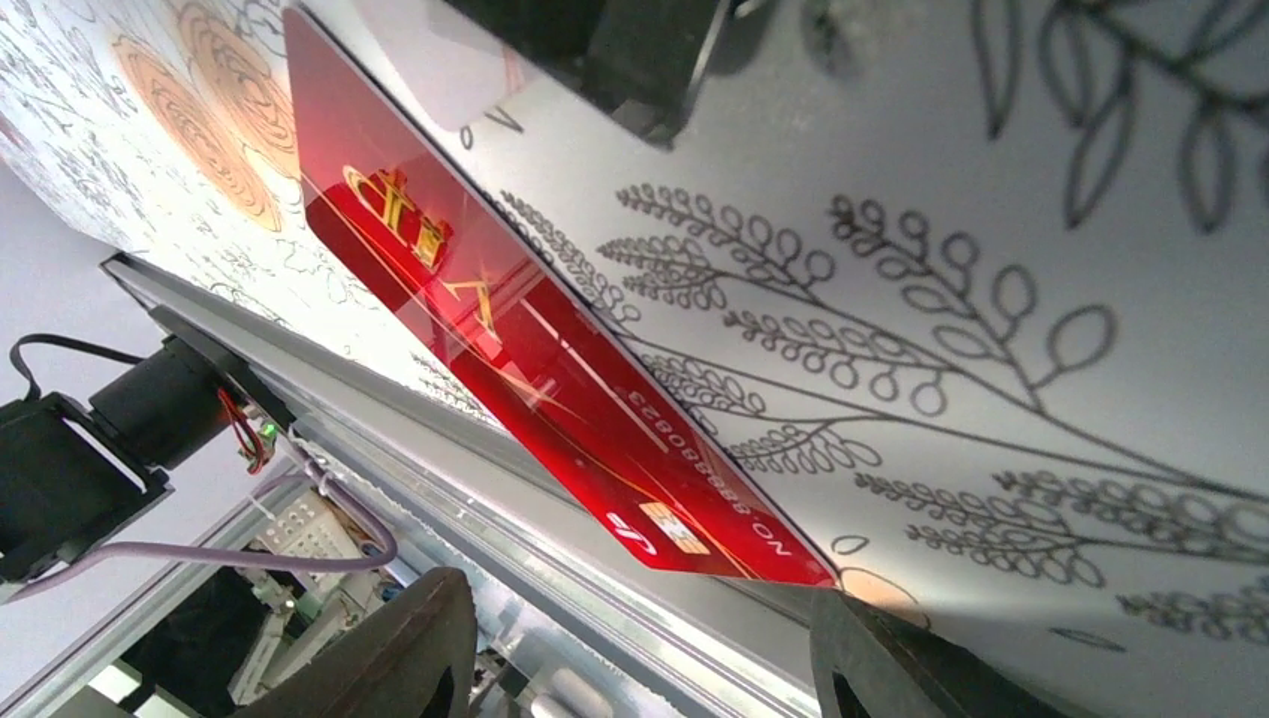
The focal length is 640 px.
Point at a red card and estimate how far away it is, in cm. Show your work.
Pixel: (403, 220)
Edge pixels: (295, 108), (754, 578)
Size in pixels = √((754 − 295)² + (578 − 108)²) = 657 px
Real size ≈ 8.5 cm
Depth = focal length × real size / size in pixels = 640 × 8.5 / 657 = 8.3 cm
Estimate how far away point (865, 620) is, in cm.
7.3
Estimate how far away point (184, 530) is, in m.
0.683
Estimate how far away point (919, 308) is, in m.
0.040
